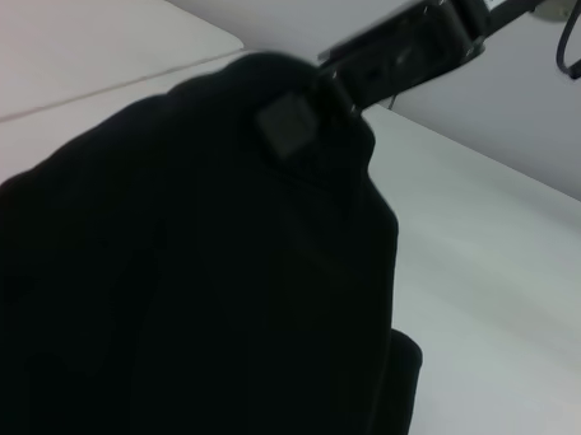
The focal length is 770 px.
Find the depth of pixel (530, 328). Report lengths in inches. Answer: 20.2
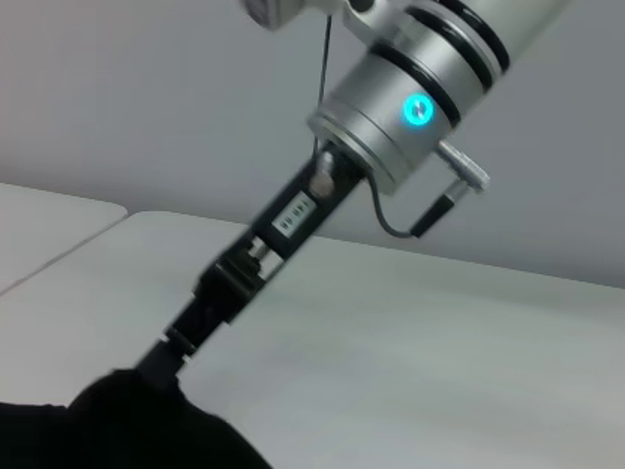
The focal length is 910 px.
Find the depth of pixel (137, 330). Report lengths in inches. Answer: 23.8
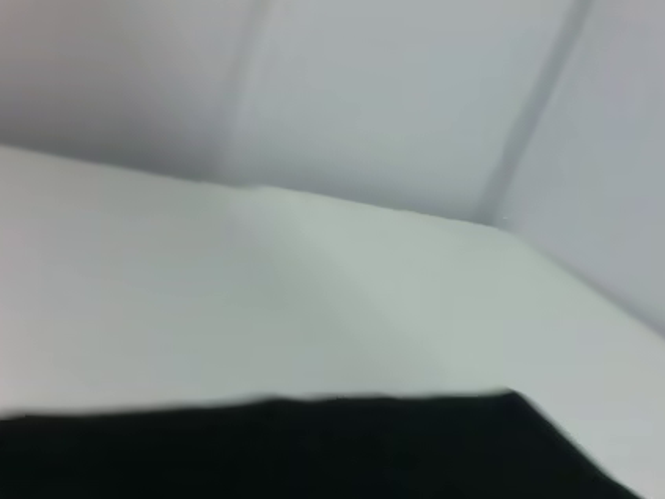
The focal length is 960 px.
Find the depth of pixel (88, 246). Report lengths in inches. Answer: 27.1
